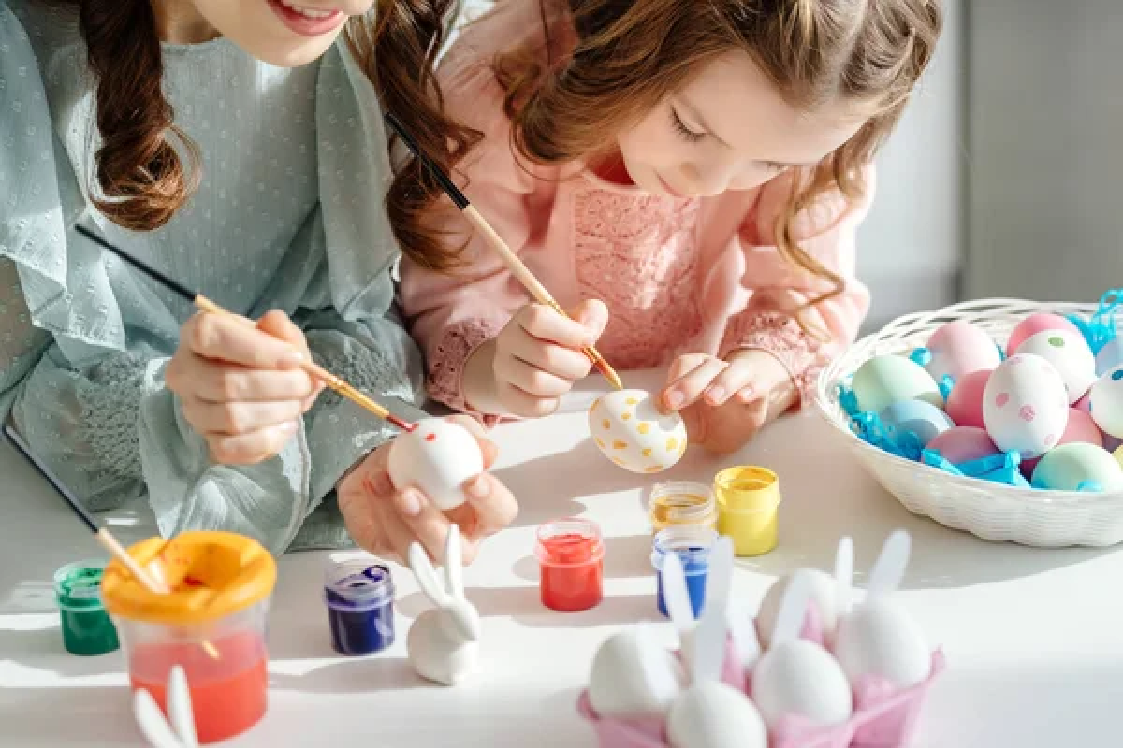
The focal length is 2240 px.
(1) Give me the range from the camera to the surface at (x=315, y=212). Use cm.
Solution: 130.5
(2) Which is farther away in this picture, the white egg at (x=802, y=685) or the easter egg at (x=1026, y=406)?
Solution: easter egg
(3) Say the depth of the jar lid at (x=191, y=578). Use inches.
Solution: 40.8
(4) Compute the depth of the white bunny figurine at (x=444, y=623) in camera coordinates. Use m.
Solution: 1.062
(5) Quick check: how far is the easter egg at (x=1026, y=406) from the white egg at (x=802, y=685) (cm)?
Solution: 29.5
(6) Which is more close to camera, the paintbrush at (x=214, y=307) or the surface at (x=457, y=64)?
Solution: paintbrush at (x=214, y=307)
